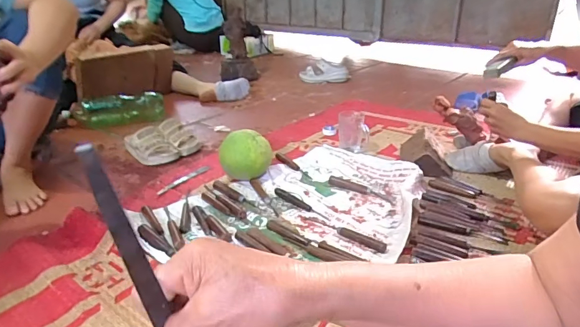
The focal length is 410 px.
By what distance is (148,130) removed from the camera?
1160mm

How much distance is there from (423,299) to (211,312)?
0.462 ft

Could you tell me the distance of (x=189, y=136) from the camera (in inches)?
47.16

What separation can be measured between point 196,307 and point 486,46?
2432 mm

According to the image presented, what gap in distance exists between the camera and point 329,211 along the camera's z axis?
0.917m

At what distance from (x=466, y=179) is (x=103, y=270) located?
87.9 centimetres

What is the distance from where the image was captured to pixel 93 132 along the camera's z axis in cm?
136.3

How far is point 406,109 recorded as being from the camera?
1689mm

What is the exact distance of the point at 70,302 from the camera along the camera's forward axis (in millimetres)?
655

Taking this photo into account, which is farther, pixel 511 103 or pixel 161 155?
pixel 511 103

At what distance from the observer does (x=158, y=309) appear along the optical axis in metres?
0.259

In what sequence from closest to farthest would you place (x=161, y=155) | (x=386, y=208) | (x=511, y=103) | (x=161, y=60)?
(x=386, y=208), (x=161, y=155), (x=161, y=60), (x=511, y=103)

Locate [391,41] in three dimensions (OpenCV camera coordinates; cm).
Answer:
(62.1, -74.2, 249.5)

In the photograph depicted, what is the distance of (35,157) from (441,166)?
110.5 centimetres

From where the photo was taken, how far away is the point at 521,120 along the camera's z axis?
3.115 feet

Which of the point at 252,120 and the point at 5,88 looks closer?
the point at 5,88

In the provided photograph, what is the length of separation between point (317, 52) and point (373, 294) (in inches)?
103.04

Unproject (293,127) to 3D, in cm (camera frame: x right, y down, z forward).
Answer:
(1.2, -12.5, 143.3)

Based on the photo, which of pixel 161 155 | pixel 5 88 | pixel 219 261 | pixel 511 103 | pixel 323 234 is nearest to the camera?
pixel 219 261

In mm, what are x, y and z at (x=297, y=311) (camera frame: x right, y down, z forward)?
(4, 89, 248)

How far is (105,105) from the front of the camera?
138.7 centimetres

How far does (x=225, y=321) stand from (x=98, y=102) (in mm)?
1321

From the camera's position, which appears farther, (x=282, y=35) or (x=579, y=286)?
(x=282, y=35)
